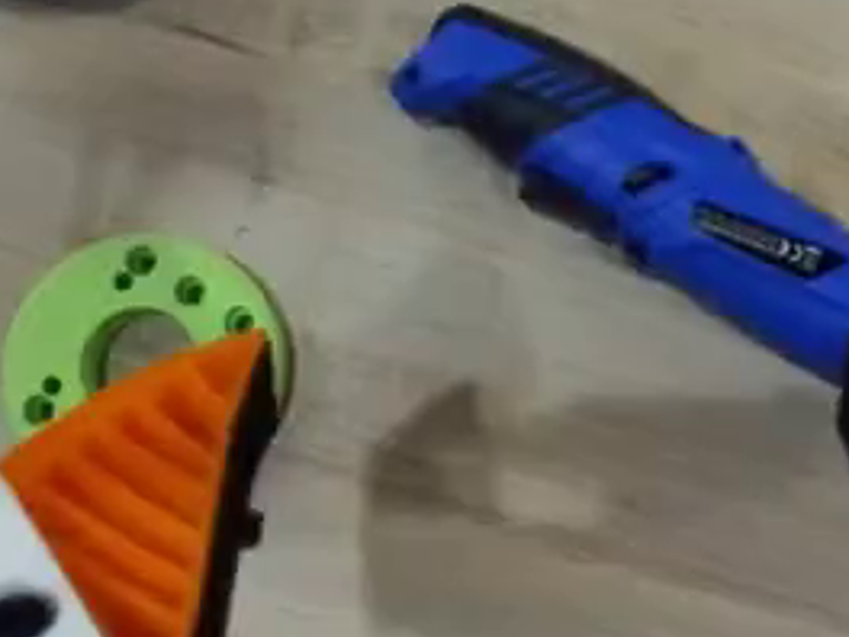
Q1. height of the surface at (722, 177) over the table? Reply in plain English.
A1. The surface at (722, 177) is 2.3 inches above the table.

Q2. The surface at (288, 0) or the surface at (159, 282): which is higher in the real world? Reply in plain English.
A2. Of the surface at (288, 0) and the surface at (159, 282), the surface at (159, 282) is higher.

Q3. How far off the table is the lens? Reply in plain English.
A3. The camera is 16.0 inches above the table.

